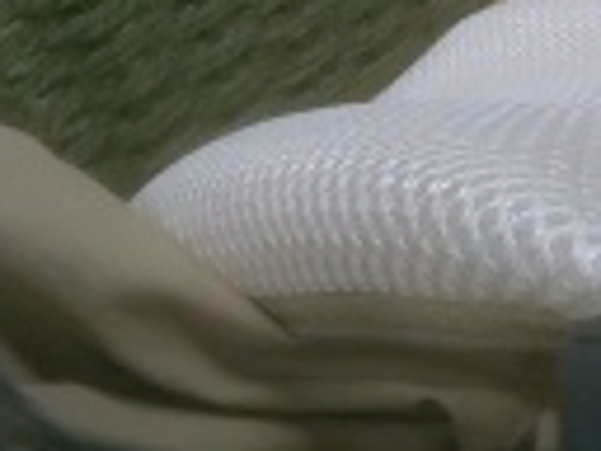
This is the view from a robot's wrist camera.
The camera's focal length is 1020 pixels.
Taking depth into account, the surface at (138, 411) and the surface at (185, 209) are 0.032 m apart.
Of the surface at (345, 54) and the surface at (476, 213), the one in front from the camera's view is the surface at (476, 213).
The z-distance from the camera to the surface at (434, 232) is 0.118 m.
Taking depth into account, the surface at (434, 232) and the surface at (345, 54) are 0.235 m apart.
The depth of the surface at (288, 265) is 0.137 m.
The surface at (176, 39) is farther from the camera than the surface at (185, 209) by 0.142 m.
Straight-line distance, the surface at (288, 265) to the surface at (176, 39): 0.173 m.
